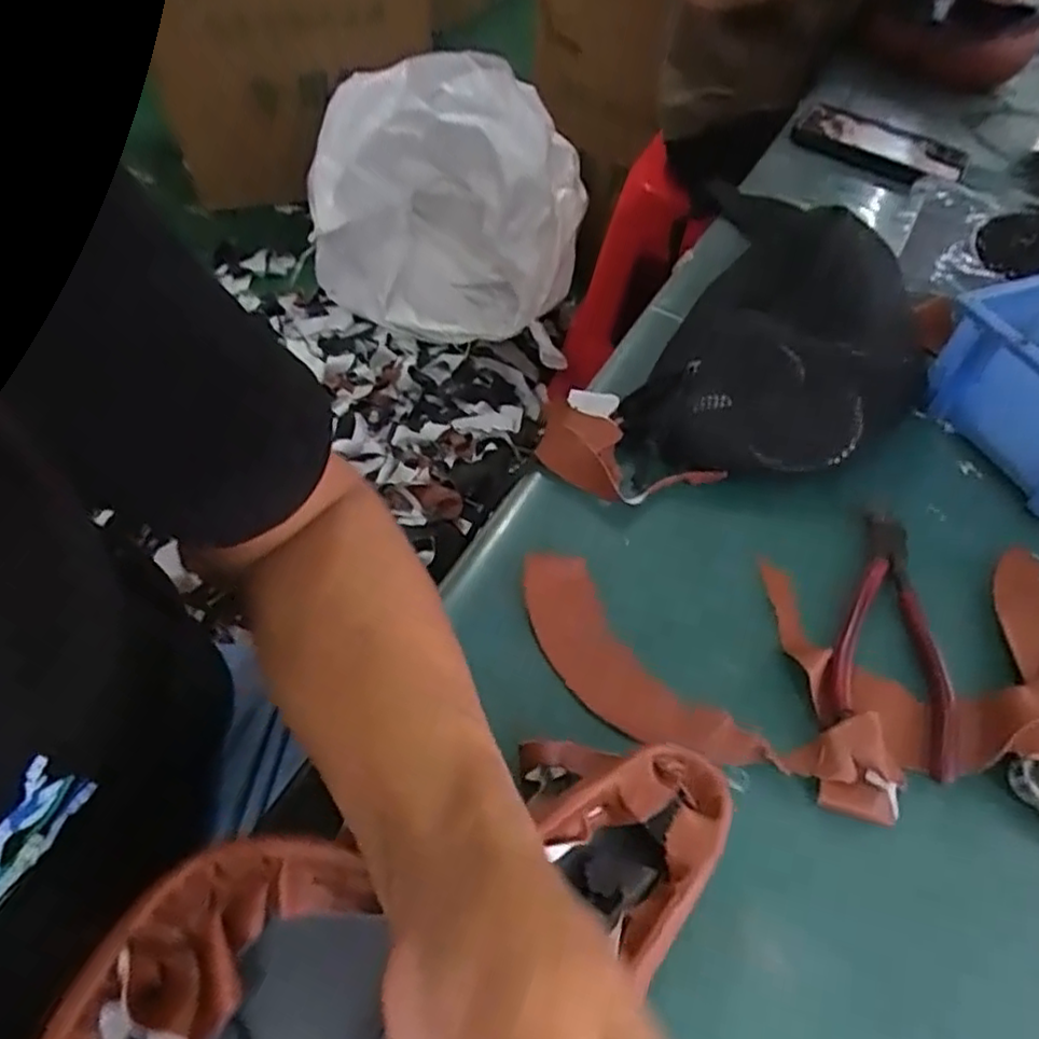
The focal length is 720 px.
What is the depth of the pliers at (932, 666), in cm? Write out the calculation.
Edge pixels: (868, 513), (950, 781)
Real size parallel to the image plane ≈ 14.3 cm
Apparent size = √((950 − 868)² + (781 − 513)²) = 280 px
Distance from the camera = focal length × real size / apparent size = 720 × 14.3 / 280 = 36.8 cm
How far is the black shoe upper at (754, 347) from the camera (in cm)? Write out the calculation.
Edge pixels: (622, 399), (914, 399)
Real size parallel to the image plane ≈ 18.8 cm
Apparent size = 914 − 622 = 292 px
Distance from the camera = focal length × real size / apparent size = 720 × 18.8 / 292 = 46.4 cm
